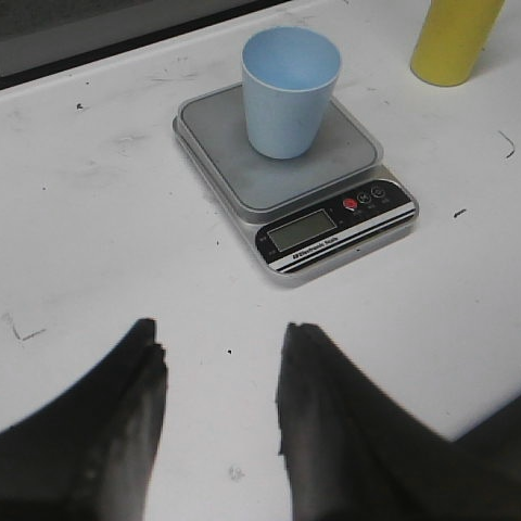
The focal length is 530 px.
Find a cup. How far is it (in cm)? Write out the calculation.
Pixel: (290, 62)
Opposite edges: (291, 27), (291, 157)
Size in the image = 157 − 27 = 130 px
True size ≈ 10.0 cm
Depth = focal length × true size / size in the image = 530 × 10.0 / 130 = 40.8 cm
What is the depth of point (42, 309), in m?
0.40
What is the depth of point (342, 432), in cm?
8.5
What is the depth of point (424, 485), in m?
0.07
